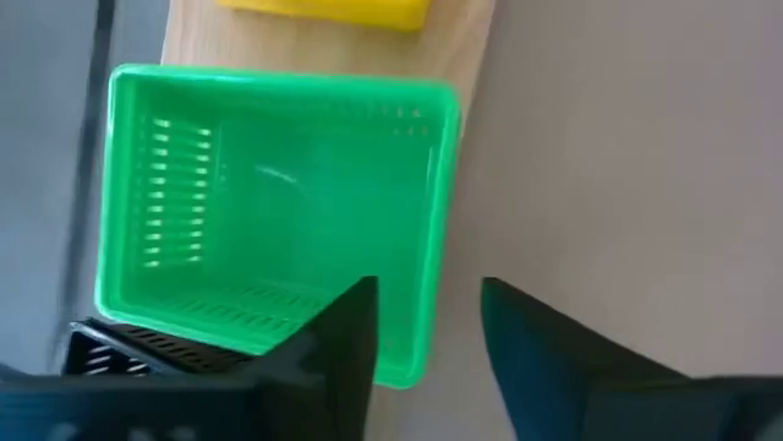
Q: Depth reading at the green basket seen at 275,214? Tell me briefly.
A: I'd say 234 millimeters.
Q: If the jaws kept going straight ahead, would they pass within 40 millimeters of the green basket seen at 275,214? (yes/no)
A: no
